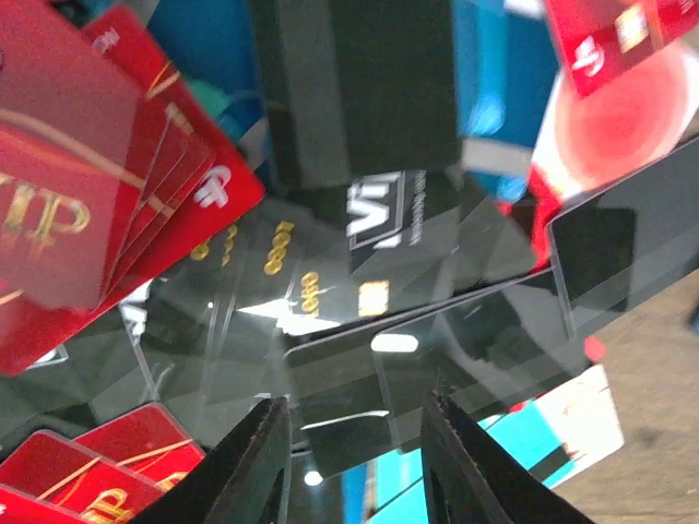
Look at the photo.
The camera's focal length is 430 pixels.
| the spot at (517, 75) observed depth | 12.8 cm |
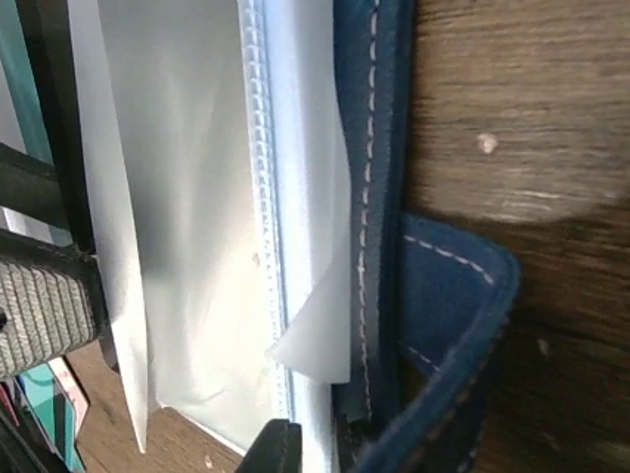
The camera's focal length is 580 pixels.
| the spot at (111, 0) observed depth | 8.9 cm |
